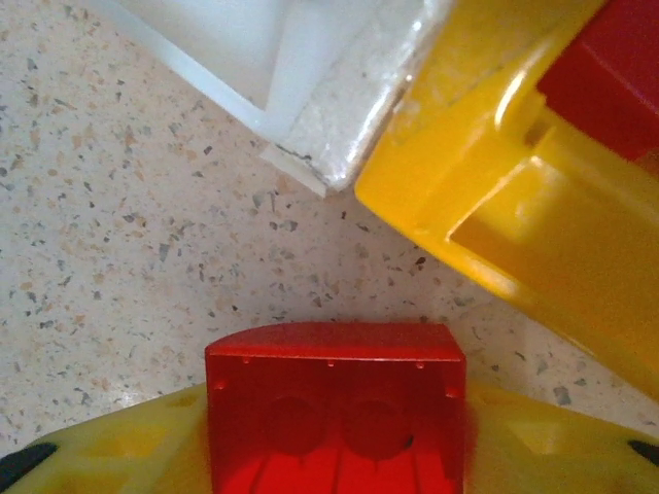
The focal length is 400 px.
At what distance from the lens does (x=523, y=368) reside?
0.092m

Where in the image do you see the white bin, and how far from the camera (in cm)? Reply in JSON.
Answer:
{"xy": [207, 41], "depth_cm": 5.1}

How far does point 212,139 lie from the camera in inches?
3.77

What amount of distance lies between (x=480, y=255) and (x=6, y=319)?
12.2cm

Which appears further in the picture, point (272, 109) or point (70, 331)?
point (70, 331)

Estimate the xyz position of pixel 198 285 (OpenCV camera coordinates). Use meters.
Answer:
(-0.033, 0.009, 0.100)

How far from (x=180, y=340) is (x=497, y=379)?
3.06 inches

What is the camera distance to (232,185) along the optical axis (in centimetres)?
9.6

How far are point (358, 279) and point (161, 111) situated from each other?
62 mm

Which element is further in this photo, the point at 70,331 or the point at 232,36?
the point at 70,331

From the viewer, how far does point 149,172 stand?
9.9 cm

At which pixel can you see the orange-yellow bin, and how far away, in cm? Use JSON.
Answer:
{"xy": [515, 225], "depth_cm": 4.9}

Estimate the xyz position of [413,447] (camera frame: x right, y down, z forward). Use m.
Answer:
(0.015, 0.035, 0.072)

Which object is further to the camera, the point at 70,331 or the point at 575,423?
the point at 70,331

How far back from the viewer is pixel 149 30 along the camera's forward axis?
55mm

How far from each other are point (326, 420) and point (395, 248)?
1.59 inches

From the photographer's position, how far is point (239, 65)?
0.050 meters

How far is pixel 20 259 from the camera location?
10.5cm

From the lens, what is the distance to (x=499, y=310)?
3.61 inches
